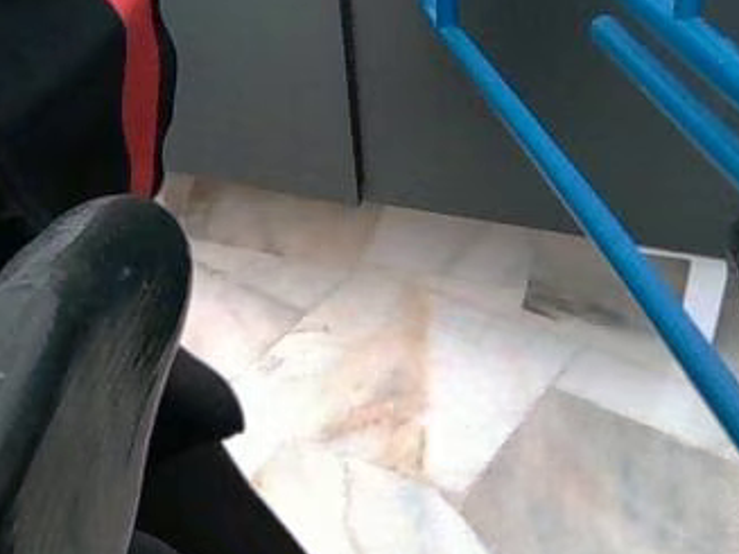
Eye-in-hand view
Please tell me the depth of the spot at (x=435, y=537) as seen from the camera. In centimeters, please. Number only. 85.3
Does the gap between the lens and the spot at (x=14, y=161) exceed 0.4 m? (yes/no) no
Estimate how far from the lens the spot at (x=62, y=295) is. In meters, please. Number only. 0.070
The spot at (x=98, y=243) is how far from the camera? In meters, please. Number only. 0.079
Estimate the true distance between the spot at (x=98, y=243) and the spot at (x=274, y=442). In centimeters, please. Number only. 87.9
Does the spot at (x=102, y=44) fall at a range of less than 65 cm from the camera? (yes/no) yes
